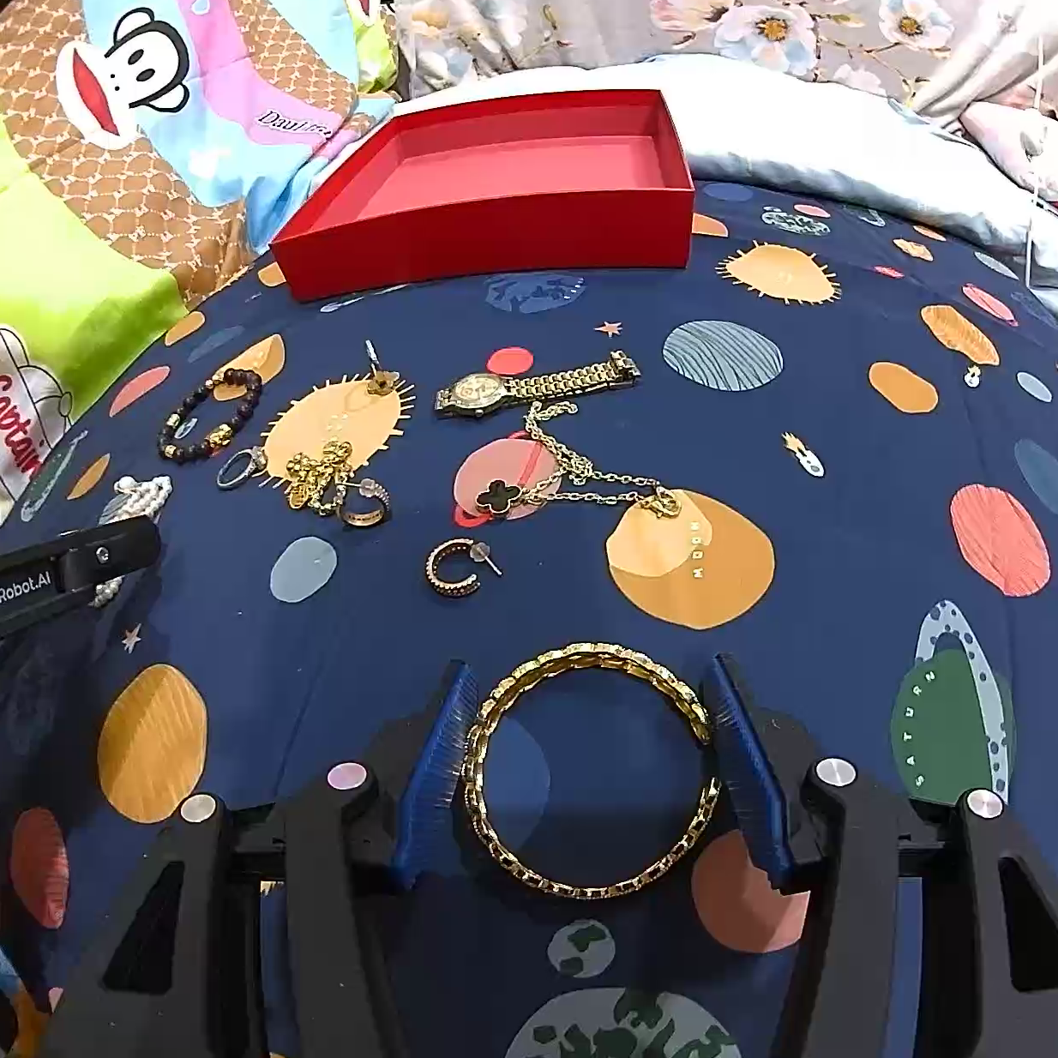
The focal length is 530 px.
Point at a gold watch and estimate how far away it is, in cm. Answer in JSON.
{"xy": [481, 392], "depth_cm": 19.2}
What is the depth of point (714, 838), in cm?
10.4
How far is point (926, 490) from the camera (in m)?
0.161
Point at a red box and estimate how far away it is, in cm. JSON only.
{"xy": [547, 179], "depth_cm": 32.9}
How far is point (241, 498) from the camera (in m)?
0.172
